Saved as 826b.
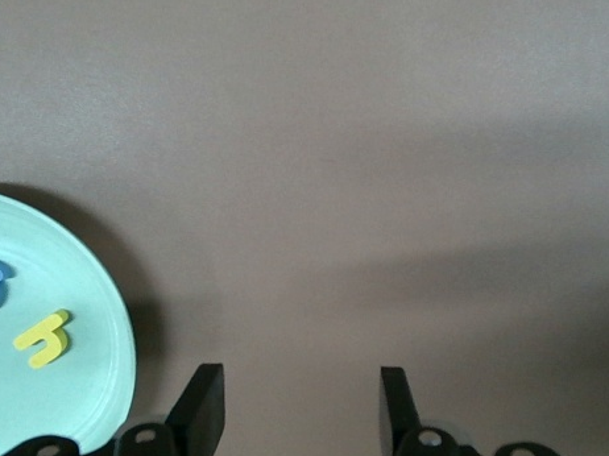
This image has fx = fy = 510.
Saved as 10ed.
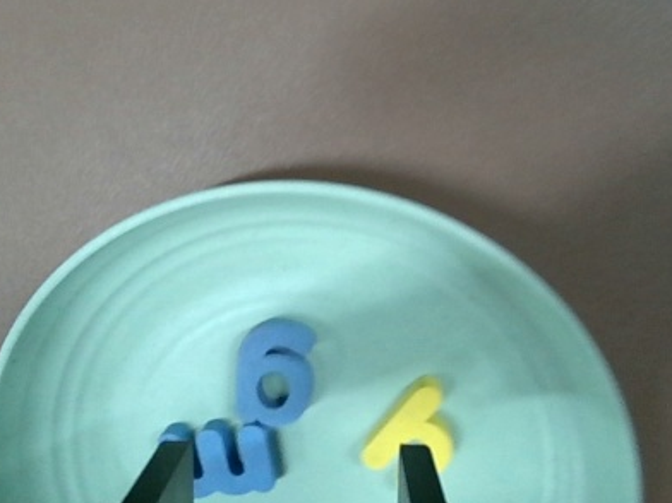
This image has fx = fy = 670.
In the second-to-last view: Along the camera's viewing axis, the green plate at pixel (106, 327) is 317 millimeters out.
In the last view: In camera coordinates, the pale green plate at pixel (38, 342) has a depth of 203 millimeters.
